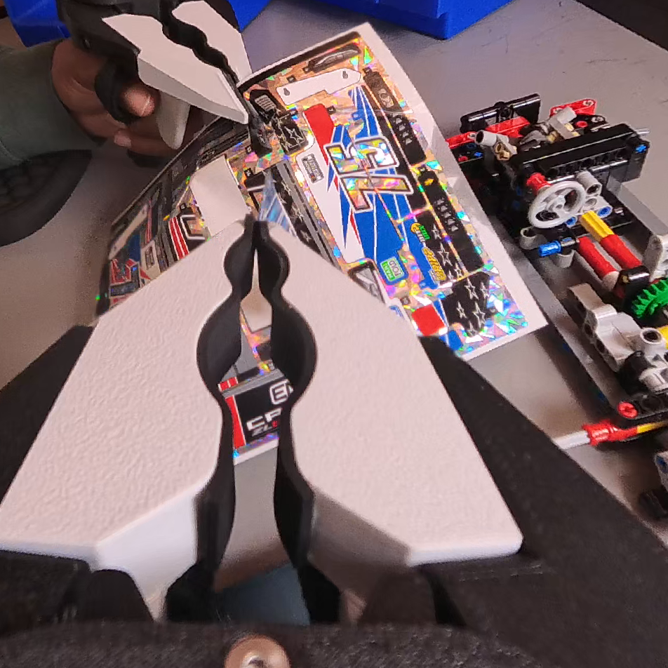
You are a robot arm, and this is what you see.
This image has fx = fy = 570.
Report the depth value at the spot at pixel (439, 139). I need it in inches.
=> approx. 9.2 in
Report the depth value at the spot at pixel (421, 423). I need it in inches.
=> approx. 3.3 in
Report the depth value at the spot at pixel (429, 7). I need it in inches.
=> approx. 15.5 in
